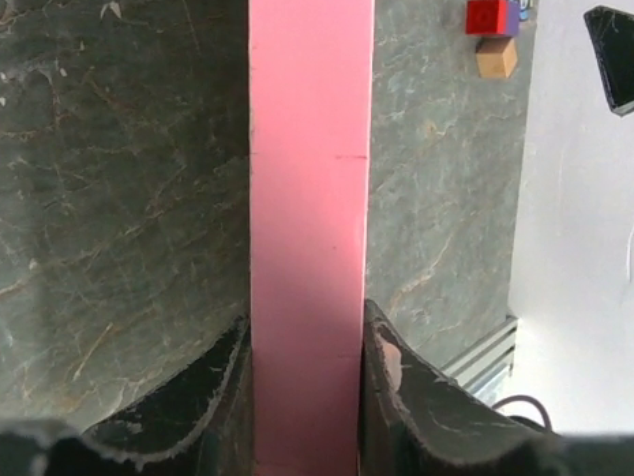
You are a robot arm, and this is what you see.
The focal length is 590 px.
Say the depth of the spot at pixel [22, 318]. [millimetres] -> 273 mm.
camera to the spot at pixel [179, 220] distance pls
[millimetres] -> 335 mm.
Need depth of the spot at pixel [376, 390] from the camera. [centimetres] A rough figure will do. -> 9 cm.
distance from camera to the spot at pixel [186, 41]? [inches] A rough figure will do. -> 13 in.
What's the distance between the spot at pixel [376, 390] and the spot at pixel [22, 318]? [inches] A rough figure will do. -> 9 in.
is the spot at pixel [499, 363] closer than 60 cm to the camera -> No.
